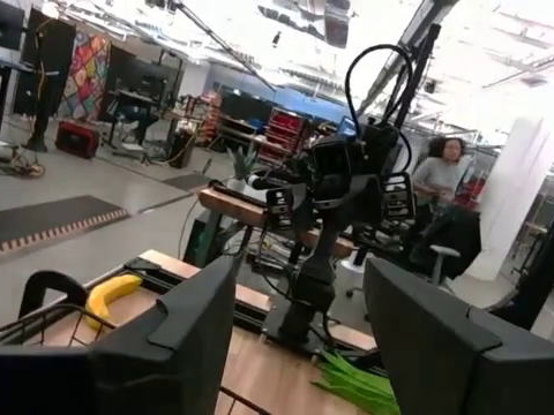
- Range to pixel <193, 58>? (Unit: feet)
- ~19.4 ft
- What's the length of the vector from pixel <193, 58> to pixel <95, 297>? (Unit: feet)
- ~19.5 ft
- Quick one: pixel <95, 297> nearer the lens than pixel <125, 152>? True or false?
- true
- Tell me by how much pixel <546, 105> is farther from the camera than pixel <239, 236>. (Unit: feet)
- ~6.5 ft
